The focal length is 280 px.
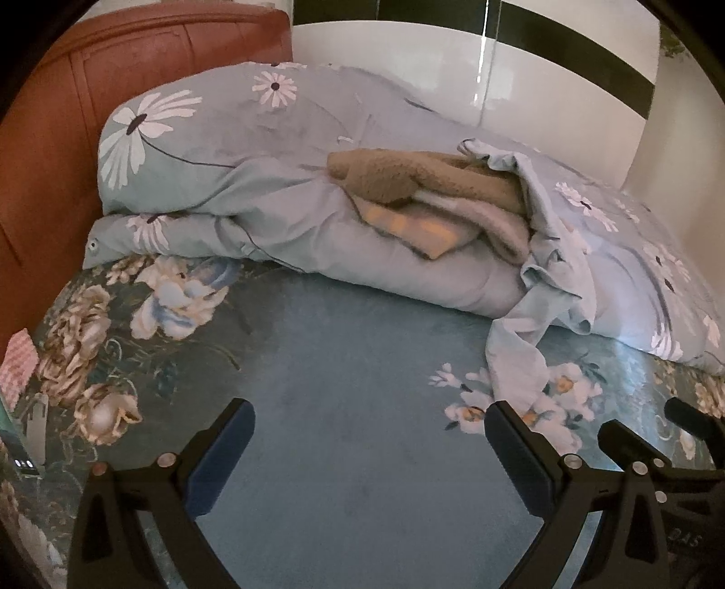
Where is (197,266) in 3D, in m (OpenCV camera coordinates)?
(-0.245, -0.068, 0.348)

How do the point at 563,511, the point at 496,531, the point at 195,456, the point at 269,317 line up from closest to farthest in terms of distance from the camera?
the point at 563,511, the point at 195,456, the point at 496,531, the point at 269,317

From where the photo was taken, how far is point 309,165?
45.6 centimetres

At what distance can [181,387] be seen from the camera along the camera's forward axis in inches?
9.33

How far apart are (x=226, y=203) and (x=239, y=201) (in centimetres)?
2.2

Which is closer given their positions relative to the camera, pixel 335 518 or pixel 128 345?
pixel 335 518

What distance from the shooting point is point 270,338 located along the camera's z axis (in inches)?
11.09

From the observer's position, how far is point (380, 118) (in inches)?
27.99

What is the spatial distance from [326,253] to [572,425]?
343 mm

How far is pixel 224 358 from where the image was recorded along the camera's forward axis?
26.3 centimetres

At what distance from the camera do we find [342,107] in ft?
1.99

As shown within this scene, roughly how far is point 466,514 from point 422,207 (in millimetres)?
331

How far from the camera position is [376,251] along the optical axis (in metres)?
0.30

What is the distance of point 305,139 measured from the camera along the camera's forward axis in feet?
1.68

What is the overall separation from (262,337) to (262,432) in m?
0.10

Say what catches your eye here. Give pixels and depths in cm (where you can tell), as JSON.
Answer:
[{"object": "phone", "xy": [21, 458]}, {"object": "wooden headboard", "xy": [59, 113]}, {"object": "bed sheet", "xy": [363, 354], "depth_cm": 27.7}, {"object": "folded flowered duvet", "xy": [254, 172], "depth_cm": 30.1}, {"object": "brown fuzzy garment", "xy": [408, 177], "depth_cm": 28.0}, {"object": "white wardrobe", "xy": [453, 73]}]

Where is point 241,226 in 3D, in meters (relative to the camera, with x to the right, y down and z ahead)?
(-0.157, -0.109, 0.315)

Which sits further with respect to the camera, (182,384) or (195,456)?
(182,384)
